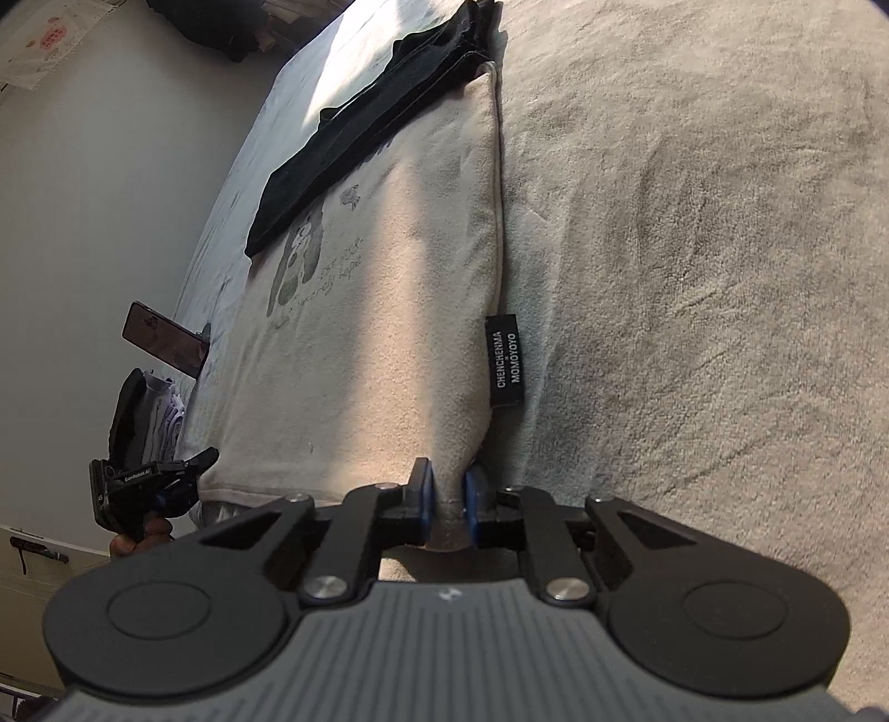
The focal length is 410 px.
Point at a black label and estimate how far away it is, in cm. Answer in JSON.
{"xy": [505, 361], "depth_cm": 15.1}
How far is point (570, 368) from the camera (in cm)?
13.7
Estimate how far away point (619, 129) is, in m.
0.140
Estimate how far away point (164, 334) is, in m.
0.560
